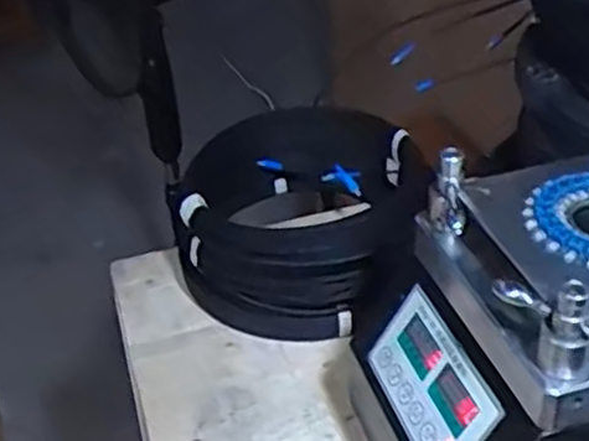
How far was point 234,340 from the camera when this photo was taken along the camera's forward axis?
0.912 m

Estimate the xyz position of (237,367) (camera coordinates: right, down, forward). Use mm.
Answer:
(-63, 162, 891)

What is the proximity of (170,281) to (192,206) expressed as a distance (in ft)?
0.471

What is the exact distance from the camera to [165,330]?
0.933 meters

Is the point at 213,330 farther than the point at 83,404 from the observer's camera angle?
No

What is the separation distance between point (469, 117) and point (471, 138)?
61 mm

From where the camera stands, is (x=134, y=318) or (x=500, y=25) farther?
(x=500, y=25)

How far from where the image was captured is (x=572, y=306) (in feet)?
1.641

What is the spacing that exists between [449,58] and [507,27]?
0.403 feet

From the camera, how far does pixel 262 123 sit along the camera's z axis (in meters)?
1.039

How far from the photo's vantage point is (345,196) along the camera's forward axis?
1118 millimetres

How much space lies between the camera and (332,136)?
1.111 metres

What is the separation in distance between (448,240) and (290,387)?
27.8 centimetres

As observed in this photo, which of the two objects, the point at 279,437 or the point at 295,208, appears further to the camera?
the point at 295,208

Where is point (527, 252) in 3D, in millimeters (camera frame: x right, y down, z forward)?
(172, 23, 595)

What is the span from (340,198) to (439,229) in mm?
485

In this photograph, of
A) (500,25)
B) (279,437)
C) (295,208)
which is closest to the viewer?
(279,437)

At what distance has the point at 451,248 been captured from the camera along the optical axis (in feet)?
2.172

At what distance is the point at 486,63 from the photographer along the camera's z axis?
146.1 cm

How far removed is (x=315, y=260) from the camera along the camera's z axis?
2.736 ft

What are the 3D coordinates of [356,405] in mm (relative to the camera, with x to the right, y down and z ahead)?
(63, 188, 821)

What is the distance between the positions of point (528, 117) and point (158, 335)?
516 mm

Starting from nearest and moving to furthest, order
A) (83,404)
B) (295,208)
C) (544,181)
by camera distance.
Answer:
(544,181) < (295,208) < (83,404)
